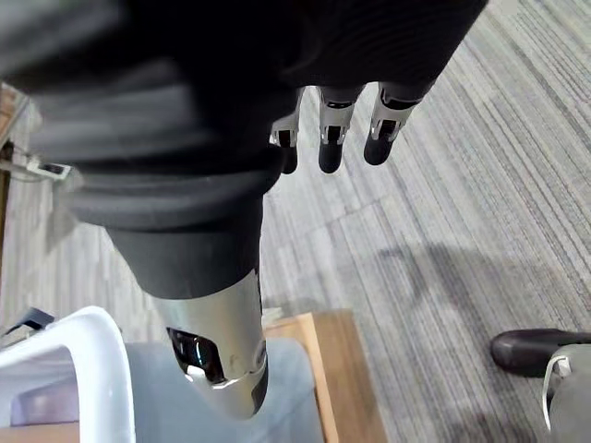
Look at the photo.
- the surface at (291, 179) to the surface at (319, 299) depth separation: 10 cm
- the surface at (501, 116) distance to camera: 53 cm
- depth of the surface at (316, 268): 68 cm
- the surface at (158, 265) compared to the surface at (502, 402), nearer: the surface at (158, 265)
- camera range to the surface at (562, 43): 49 cm
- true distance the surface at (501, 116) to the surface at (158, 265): 67 cm
